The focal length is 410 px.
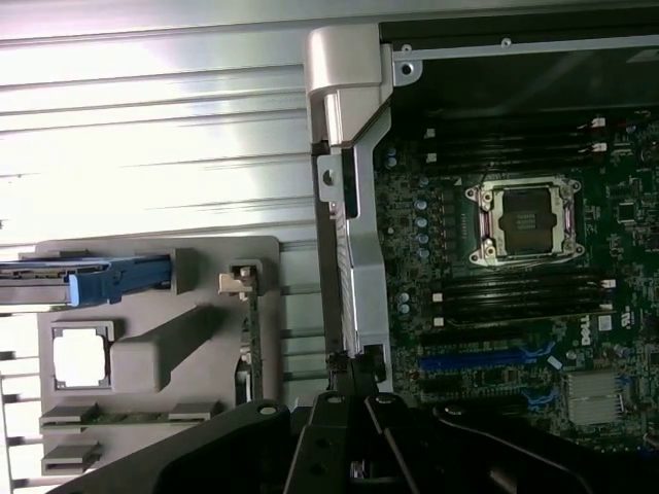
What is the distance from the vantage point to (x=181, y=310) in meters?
0.359

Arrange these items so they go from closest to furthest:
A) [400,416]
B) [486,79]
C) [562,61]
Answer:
[400,416] < [562,61] < [486,79]

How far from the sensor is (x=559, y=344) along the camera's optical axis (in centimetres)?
35.1

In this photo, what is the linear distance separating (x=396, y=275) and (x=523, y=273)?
0.109m

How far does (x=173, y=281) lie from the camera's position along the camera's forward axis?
0.320 metres

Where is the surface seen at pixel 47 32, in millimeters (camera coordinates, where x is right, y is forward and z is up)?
(-250, 357, 196)

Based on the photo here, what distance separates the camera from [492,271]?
34.5cm

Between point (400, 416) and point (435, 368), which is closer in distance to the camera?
point (400, 416)

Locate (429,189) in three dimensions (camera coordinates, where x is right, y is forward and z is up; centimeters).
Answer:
(8.6, 34.2, 5.3)

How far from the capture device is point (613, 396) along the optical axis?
34.7cm

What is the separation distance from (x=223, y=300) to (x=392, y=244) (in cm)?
15.6

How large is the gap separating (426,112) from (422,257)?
11.8 cm

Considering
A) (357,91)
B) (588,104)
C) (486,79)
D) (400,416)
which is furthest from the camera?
(588,104)

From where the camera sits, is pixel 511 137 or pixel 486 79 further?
pixel 511 137

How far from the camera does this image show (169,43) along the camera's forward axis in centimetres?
35.6

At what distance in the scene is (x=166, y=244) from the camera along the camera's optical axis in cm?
35.8

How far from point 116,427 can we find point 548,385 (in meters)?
0.371

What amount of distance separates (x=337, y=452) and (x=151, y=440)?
1.138ft

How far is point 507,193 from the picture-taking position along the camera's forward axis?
342mm

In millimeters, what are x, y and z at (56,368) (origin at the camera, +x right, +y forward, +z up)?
(-233, 343, -100)

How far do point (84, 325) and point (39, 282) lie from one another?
6.10 inches

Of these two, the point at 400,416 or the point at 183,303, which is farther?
the point at 183,303

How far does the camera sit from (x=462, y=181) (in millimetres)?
343
